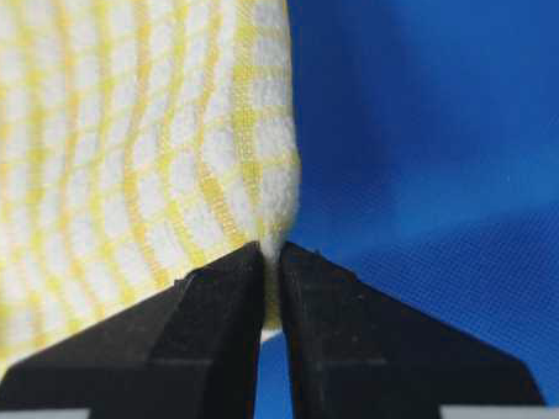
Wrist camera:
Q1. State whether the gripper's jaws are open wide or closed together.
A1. Closed together

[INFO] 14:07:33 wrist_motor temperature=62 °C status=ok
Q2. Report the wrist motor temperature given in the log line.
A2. The wrist motor temperature is 62 °C.

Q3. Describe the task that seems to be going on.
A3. The gripper seems to be moving or folding a checked cloth over a blue surface.

Q4. distance camera the point at x=52, y=75
I need it in centimeters.
A4. 22.2

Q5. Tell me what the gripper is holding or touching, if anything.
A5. The gripper is pinching the edge of a yellow and white checked cloth.

Q6. Depth reading at the checked towel located at x=98, y=113 (centimeters)?
A6. 22.0

